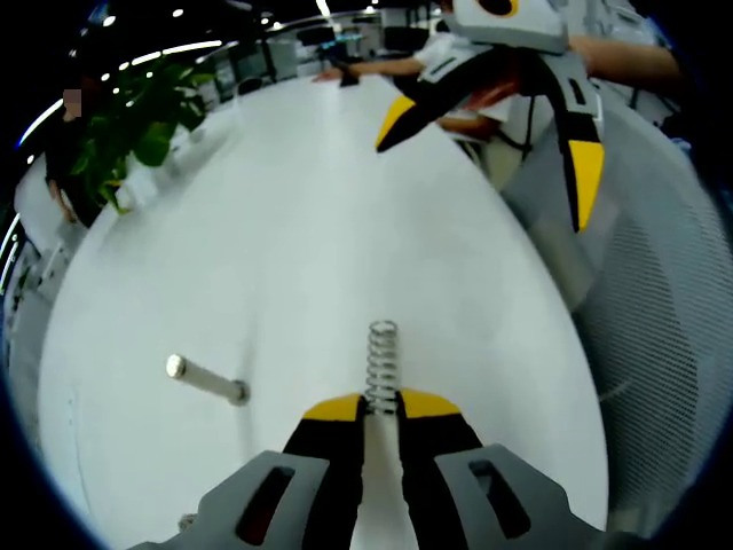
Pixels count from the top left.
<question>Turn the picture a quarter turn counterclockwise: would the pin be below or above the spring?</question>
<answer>Below</answer>
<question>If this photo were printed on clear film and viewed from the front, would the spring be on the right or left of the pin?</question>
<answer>Right</answer>
